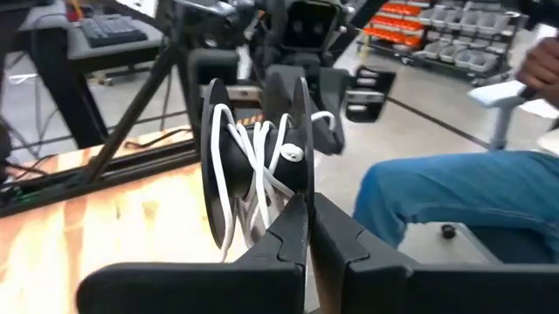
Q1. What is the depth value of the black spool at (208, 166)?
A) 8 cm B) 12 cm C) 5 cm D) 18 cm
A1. B

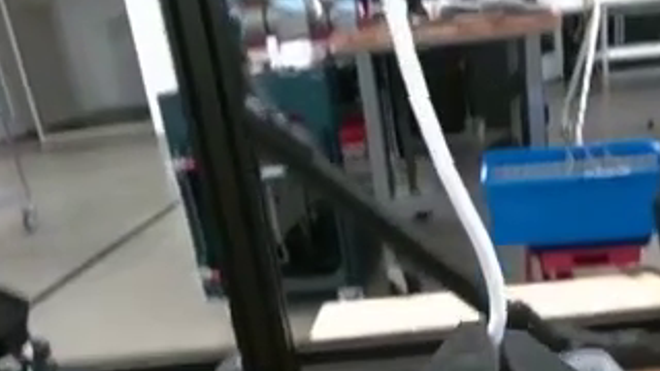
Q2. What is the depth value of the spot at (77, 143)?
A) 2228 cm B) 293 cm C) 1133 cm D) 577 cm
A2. D

